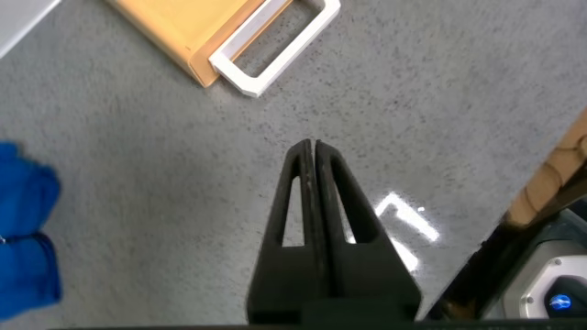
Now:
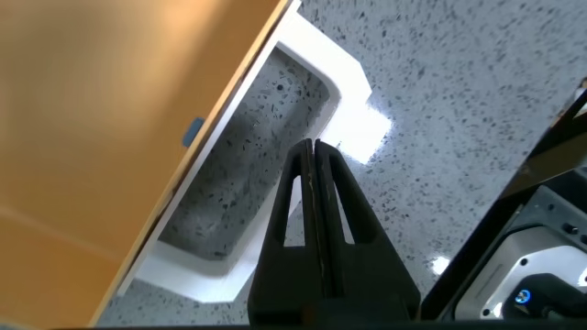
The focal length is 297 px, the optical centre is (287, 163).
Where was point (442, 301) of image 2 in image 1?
[492, 291]
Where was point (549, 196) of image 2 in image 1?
[573, 218]
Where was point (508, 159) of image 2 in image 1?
[527, 164]
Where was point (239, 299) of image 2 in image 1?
hidden
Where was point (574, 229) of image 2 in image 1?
out of view
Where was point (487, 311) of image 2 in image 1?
[530, 299]
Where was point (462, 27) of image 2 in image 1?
[491, 88]
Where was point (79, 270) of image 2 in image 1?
hidden
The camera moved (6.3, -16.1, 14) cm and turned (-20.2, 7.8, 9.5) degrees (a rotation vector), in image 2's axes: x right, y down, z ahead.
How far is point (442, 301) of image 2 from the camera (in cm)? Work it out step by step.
Match in image 1: (492, 291)
Lens distortion: small
Corrected for the turn = (492, 291) rotated by (20.2, -7.8, -9.5) degrees = (434, 147)
Parallax in y = 147 - 301 = -154 px
Pixels from centre = 147 - 163 = -16 px
Depth = (focal length * move down - pixels from centre * move ahead) / parallax = (297 * (-16.1) - (-16) * 14) / (-154) = (-4781.7 - (-224)) / (-154) = -4557.7 / (-154) = 29.6 cm
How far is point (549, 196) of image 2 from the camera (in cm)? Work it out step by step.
Match in image 1: (573, 218)
Lens distortion: small
Corrected for the turn = (573, 218) rotated by (20.2, -7.8, -9.5) degrees = (506, 71)
Parallax in y = 71 - 196 = -125 px
Pixels from centre = 71 - 163 = -92 px
Depth = (focal length * move down - pixels from centre * move ahead) / parallax = (297 * (-16.1) - (-92) * 14) / (-125) = (-4781.7 - (-1288)) / (-125) = -3493.7 / (-125) = 27.9 cm
